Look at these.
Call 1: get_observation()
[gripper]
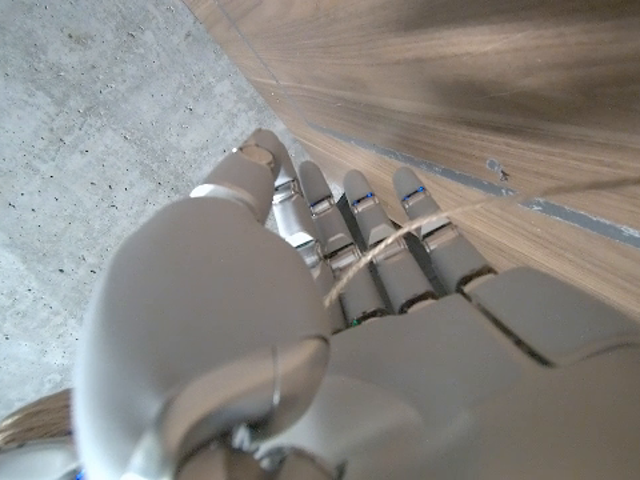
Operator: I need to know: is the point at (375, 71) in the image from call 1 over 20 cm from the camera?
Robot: Yes
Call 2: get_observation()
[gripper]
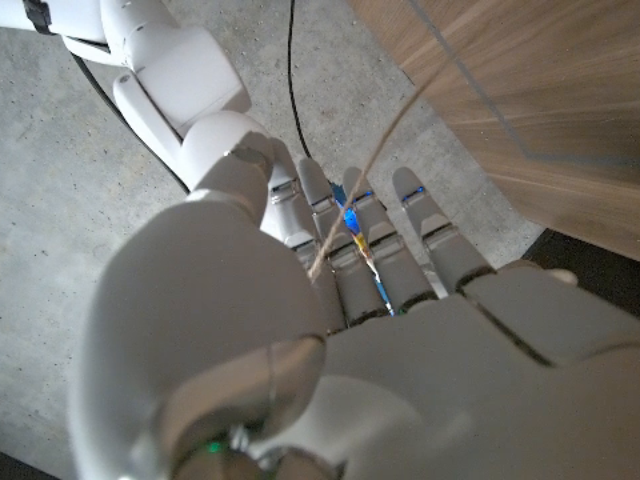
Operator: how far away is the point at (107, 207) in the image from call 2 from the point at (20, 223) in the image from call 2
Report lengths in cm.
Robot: Approx. 21.1 cm
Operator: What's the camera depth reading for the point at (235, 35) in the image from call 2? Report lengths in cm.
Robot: Approx. 68.5 cm
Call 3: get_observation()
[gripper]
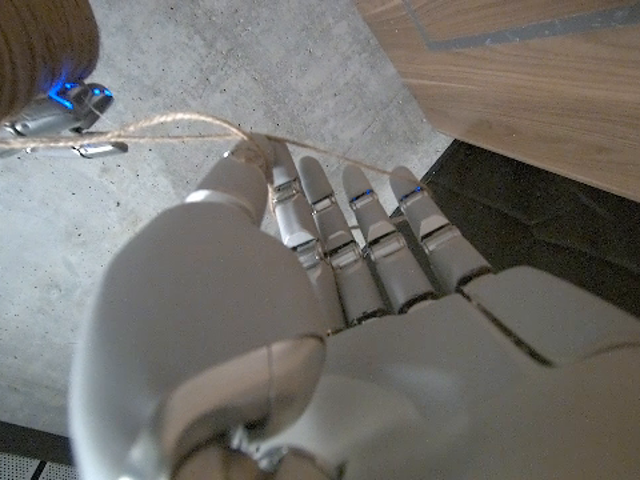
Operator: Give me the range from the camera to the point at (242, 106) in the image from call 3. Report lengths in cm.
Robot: Approx. 74.7 cm
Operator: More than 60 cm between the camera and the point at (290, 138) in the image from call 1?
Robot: Yes
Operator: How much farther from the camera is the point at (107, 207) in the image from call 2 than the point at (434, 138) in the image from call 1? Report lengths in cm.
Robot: 50.1 cm
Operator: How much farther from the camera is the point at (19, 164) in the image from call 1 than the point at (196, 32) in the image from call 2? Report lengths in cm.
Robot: 38.6 cm
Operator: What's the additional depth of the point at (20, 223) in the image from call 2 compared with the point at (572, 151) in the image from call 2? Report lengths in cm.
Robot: Approx. 33.3 cm
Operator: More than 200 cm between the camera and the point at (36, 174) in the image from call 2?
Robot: No
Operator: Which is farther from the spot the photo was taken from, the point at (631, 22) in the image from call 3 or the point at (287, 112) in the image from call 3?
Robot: The point at (287, 112) in the image from call 3
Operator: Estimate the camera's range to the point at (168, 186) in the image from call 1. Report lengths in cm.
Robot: Approx. 73.2 cm
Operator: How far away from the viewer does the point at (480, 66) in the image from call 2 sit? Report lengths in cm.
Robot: Approx. 46.5 cm
